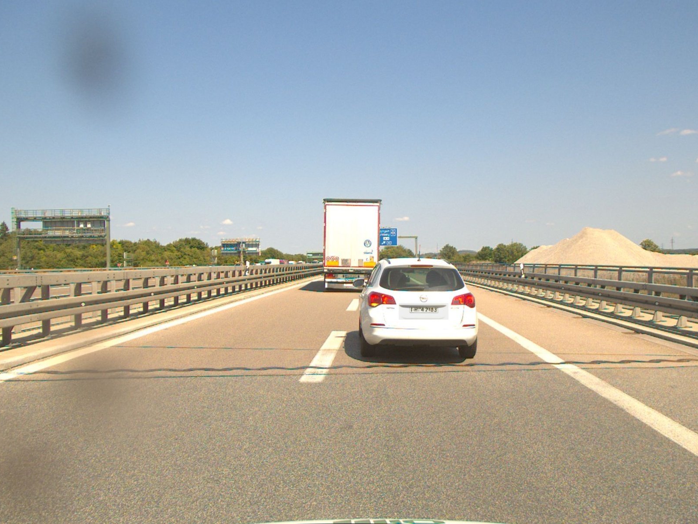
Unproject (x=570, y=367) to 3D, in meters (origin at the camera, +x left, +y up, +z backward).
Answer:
(-3.12, -1.41, -9.91)

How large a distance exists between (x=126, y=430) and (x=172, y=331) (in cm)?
823

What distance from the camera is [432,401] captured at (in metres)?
7.48

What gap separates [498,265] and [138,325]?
104 ft

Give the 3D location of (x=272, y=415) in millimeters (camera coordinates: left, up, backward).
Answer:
(739, -1412, -6830)

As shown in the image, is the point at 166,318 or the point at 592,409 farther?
the point at 166,318

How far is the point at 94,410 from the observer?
281 inches

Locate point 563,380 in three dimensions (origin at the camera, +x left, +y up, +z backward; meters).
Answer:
(-2.67, -1.40, -8.74)

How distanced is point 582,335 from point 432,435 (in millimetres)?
8679

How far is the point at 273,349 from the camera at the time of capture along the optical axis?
11.6 m

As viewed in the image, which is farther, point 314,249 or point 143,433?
point 314,249

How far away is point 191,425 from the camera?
6.40 m

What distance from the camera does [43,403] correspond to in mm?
7416

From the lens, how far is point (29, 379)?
8576mm

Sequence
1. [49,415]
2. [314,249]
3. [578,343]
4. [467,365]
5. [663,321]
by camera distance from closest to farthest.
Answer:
1. [49,415]
2. [467,365]
3. [578,343]
4. [663,321]
5. [314,249]

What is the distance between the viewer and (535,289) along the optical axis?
1261 inches

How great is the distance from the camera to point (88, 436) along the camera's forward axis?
608cm

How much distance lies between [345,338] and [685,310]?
7.00 meters

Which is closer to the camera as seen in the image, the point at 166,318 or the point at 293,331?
the point at 293,331

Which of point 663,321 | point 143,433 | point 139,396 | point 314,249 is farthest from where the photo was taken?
point 314,249

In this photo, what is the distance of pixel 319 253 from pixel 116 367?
71.2 ft

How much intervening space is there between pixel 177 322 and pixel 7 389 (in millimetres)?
8140

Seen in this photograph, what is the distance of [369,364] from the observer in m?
10.0
